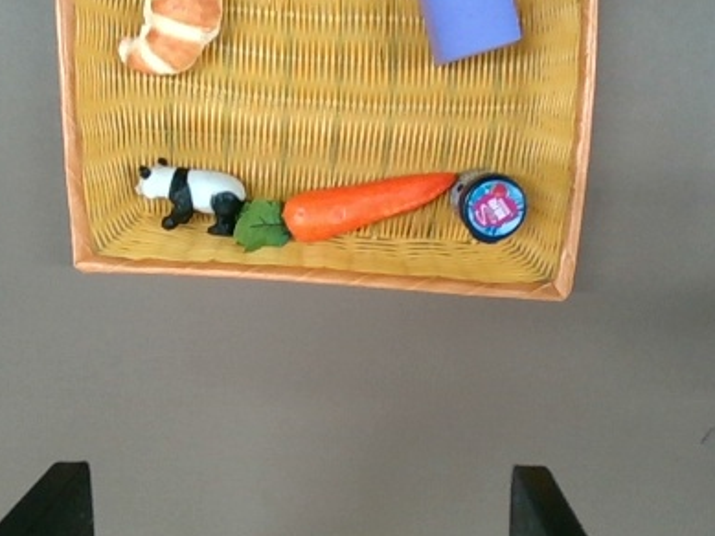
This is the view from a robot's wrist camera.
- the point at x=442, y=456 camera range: 0.663 meters
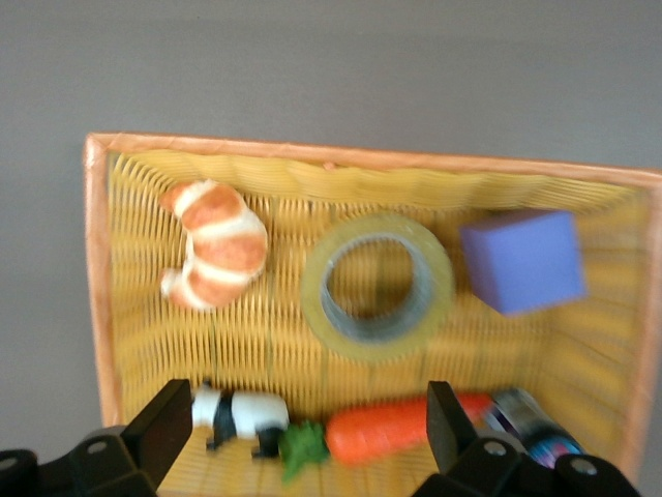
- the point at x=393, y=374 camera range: 0.355 meters
